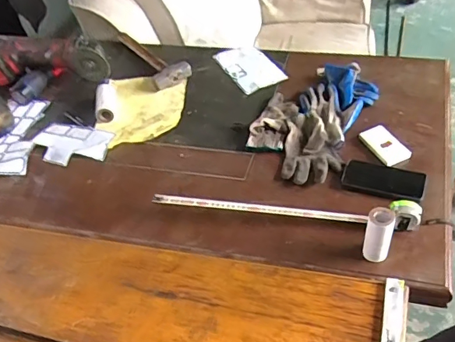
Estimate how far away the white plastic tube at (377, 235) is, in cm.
77.2
